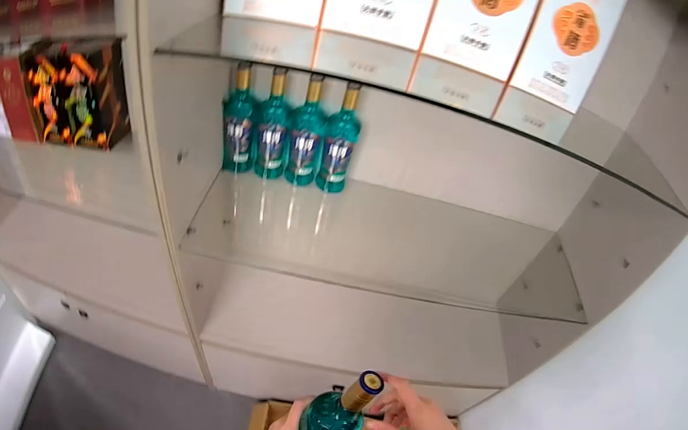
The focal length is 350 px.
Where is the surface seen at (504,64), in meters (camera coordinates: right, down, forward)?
(0.299, -0.278, 0.564)

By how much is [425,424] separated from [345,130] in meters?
0.599

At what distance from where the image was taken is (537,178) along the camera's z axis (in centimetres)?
89.1

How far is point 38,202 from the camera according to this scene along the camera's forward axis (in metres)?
0.984

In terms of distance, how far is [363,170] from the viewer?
89.6cm

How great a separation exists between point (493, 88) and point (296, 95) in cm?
42.1

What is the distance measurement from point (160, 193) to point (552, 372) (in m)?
1.096

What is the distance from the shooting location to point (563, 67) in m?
0.550

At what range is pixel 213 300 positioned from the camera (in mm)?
961

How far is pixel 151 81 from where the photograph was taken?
390 mm

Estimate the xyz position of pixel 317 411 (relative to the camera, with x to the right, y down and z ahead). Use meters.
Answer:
(-0.030, 0.245, 0.392)

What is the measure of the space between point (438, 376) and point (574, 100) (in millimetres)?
970

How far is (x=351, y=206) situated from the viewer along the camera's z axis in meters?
0.955

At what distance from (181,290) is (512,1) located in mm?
896

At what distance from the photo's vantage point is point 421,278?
112.4 centimetres

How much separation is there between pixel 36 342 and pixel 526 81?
2.206 meters

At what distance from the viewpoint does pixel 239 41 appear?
0.566 meters

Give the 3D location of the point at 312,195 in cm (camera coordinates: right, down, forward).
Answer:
(-8.0, -5.1, 90.6)
